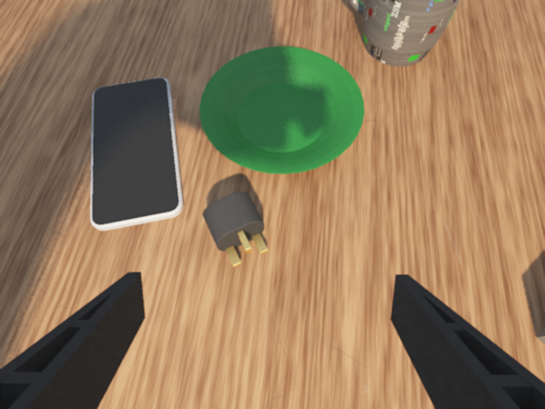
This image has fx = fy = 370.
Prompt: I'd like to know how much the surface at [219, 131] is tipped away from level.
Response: Approx. 29°

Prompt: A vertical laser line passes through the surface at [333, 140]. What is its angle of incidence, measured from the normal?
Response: Approx. 29°

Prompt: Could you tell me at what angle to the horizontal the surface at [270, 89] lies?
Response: Approx. 1°

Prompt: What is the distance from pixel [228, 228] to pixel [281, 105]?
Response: Approx. 14.6 centimeters

